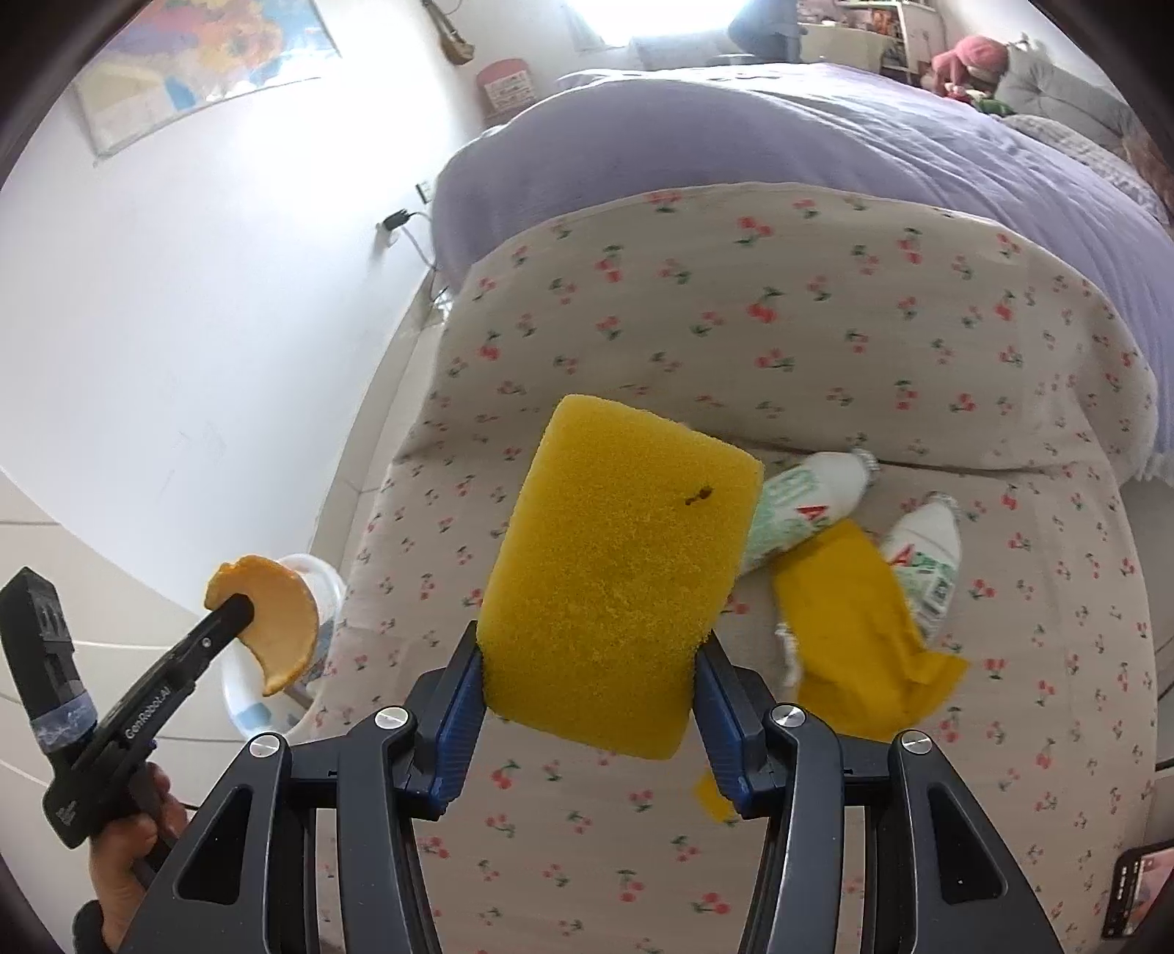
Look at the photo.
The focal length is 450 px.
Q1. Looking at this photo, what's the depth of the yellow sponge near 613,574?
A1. About 10.0cm

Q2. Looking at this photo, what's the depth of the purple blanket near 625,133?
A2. About 16.7cm

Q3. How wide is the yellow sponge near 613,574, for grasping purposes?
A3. About 5.3cm

